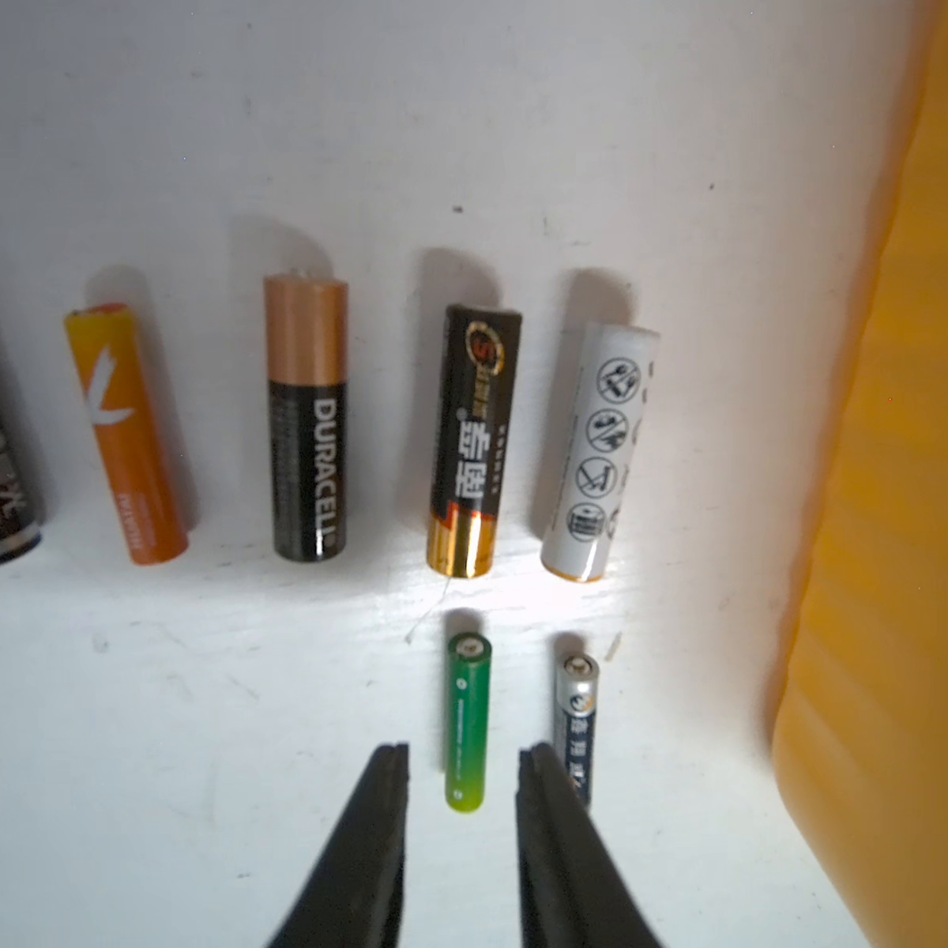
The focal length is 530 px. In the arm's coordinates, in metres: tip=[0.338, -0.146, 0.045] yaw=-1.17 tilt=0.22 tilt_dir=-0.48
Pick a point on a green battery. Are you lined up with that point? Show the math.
Green battery: pixel (468, 697)
Where the gripper would land: (450, 670)
Gap right in the image ≈ 0.004 m
Gap up in the image ≈ -0.007 m
Image right, in the arm's axes = (cos(yaw), sin(yaw)) = (cos(-1.17), sin(-1.17)) = (0.390, -0.921)
Image up, in the arm's axes = (-sin(yaw), cos(yaw)) = (0.921, 0.390)
Move = gap right × image right + gap up × image up = 0.004 × (0.390, -0.921) + (-0.007) × (0.921, 0.390) = (-0.005, -0.006) m
Target = tip + move = (0.338, -0.146) + (-0.005, -0.006) = (0.333, -0.152) m
Length of the move = √((-0.005)² + (-0.006)²) = 0.008 m
Lined up (within 0.02 m)? 0.008 < 0.02, so yes
